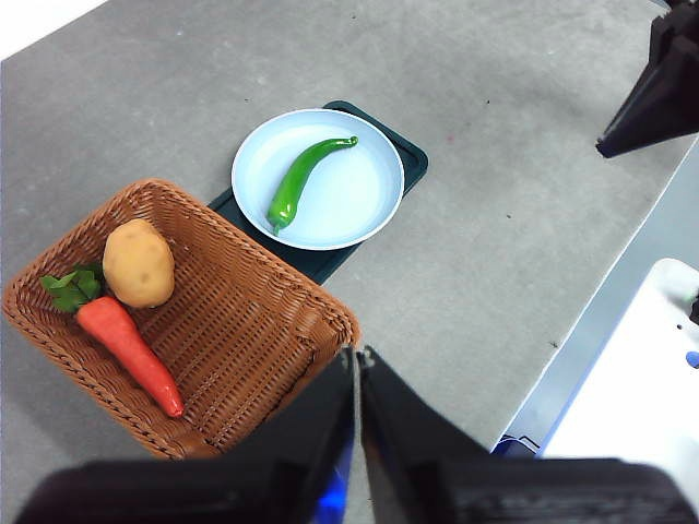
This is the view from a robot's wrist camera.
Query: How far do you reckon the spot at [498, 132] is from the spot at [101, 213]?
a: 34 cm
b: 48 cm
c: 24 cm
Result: b
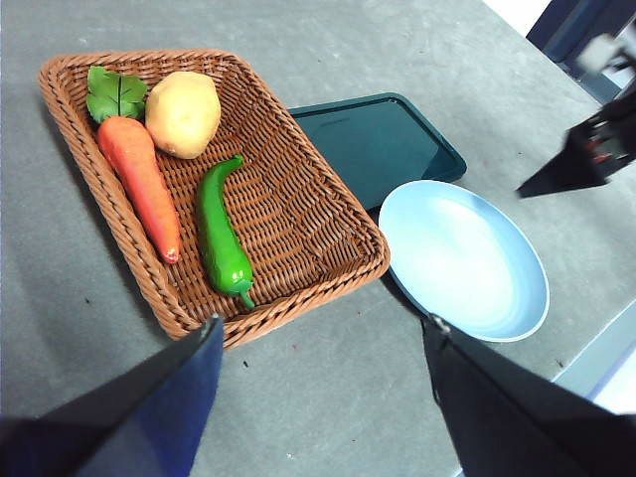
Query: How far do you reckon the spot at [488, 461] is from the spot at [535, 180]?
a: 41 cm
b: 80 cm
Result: a
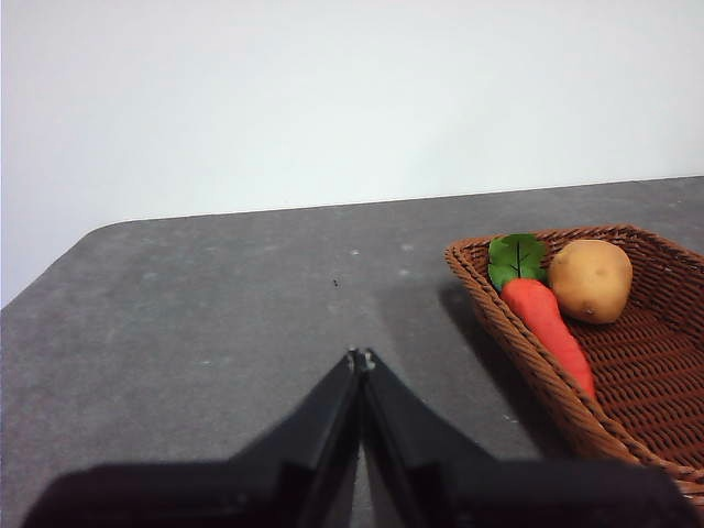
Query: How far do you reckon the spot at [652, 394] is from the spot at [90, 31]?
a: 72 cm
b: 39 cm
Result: a
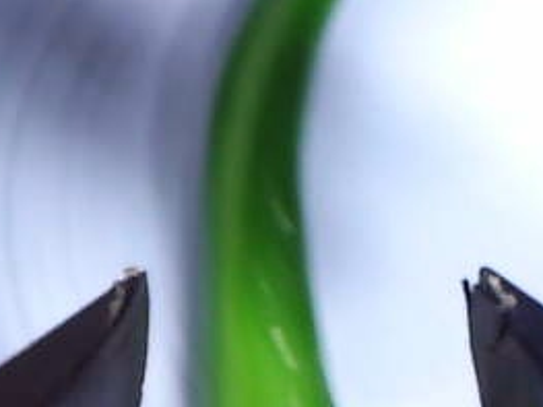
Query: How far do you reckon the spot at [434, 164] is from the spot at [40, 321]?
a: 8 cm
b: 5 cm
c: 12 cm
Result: c
